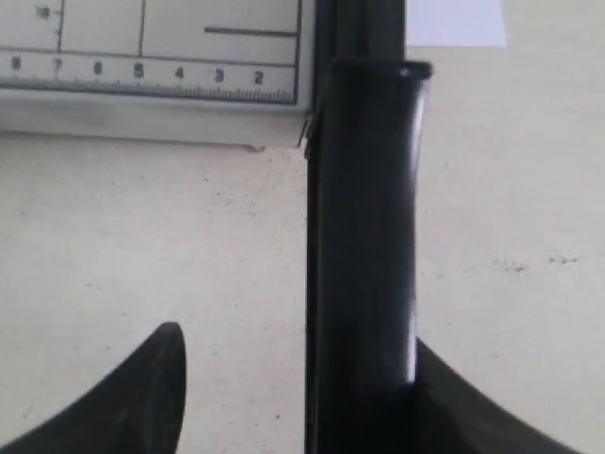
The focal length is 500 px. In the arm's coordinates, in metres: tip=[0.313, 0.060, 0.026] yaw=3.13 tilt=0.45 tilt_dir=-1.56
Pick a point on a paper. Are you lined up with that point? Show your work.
Paper: at (438, 21)
Where the gripper would land: (277, 334)
Error right in the picture ~ 0.052 m
Error up in the picture ~ 0.104 m
Picture right, in the arm's axes = (cos(yaw), sin(yaw)) = (cos(3.13), sin(3.13)) = (-1.000, 0.012)
Picture up, in the arm's axes = (-sin(yaw), cos(yaw)) = (-0.012, -1.000)
Move = error right * picture right + error up * picture up = 0.052 * (-1.000, 0.012) + 0.104 * (-0.012, -1.000) = (-0.053, -0.103) m
New position = tip + move = (0.313, 0.060) + (-0.053, -0.103) = (0.260, -0.043) m
Distance to move = sqrt((-0.053)**2 + (-0.103)**2) = 0.116 m
Lined up (within 0.02 m)? 0.116 >= 0.02, so no
